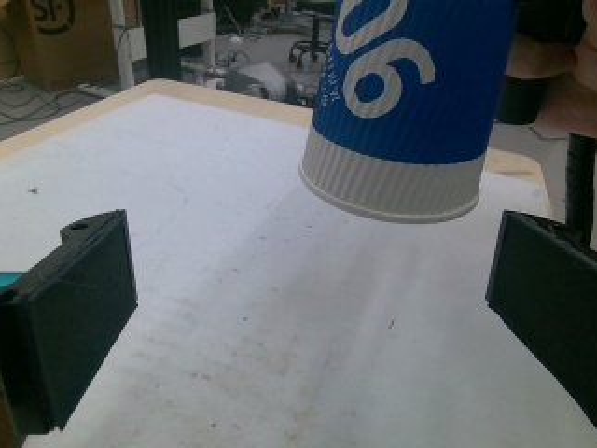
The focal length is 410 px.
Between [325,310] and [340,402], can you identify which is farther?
[325,310]

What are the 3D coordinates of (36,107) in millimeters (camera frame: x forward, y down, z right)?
(2078, -626, -1406)

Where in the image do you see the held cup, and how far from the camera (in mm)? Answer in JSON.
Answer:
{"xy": [402, 103], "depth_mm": 135}

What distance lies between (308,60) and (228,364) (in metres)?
3.190

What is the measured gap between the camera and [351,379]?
22.6 centimetres

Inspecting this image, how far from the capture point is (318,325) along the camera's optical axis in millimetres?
255

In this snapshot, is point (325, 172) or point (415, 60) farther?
point (325, 172)

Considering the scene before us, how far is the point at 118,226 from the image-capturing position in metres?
0.087

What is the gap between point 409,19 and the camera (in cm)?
12.5

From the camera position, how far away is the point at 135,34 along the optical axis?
1.974 m

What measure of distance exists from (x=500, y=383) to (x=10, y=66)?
3013 millimetres

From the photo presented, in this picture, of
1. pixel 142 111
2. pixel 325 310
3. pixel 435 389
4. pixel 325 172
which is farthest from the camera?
pixel 142 111

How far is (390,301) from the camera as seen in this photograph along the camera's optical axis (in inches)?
10.99

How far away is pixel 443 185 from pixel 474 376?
144 millimetres

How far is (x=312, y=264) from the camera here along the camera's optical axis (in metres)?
0.301

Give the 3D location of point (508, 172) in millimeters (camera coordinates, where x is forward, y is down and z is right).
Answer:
(464, -57, 233)

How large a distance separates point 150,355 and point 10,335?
179 mm

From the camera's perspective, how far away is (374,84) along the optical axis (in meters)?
0.136
